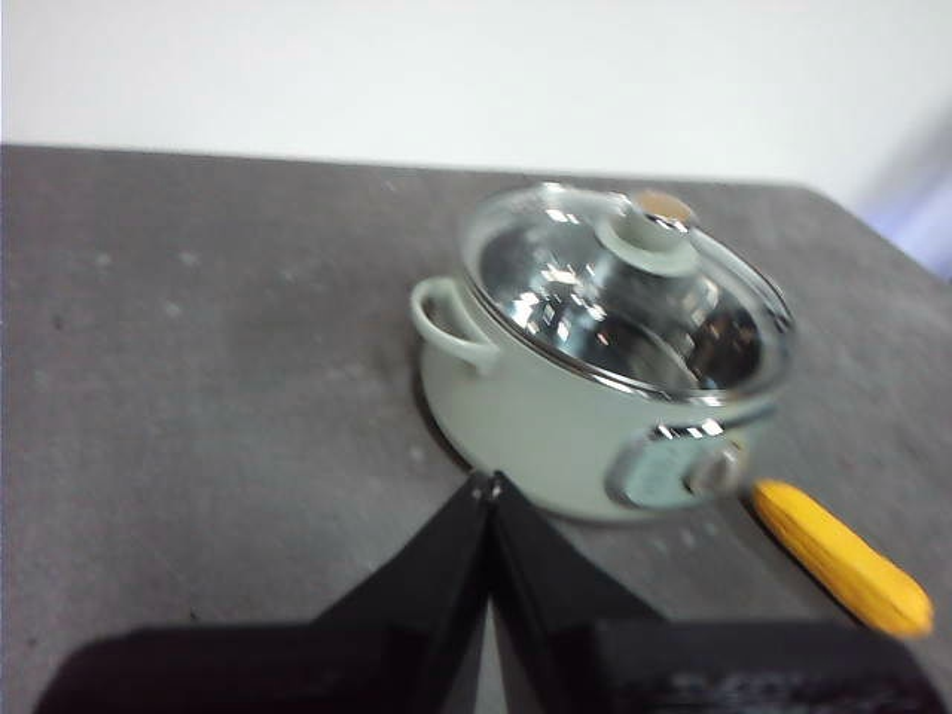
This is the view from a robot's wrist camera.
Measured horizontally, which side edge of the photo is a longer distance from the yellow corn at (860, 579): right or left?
left
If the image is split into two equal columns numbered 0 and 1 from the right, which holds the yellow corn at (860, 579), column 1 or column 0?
column 0
